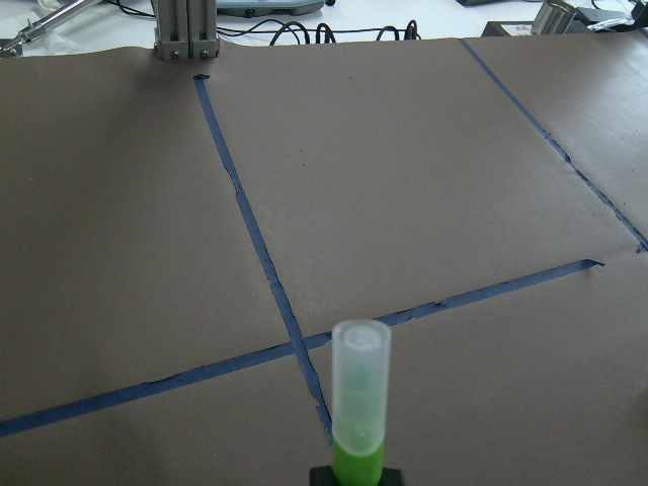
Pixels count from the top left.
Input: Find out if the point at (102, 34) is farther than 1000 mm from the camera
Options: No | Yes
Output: No
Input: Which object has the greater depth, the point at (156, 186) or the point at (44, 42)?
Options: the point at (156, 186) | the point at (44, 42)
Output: the point at (44, 42)
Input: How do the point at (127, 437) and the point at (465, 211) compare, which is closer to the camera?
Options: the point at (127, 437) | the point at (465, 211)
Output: the point at (127, 437)
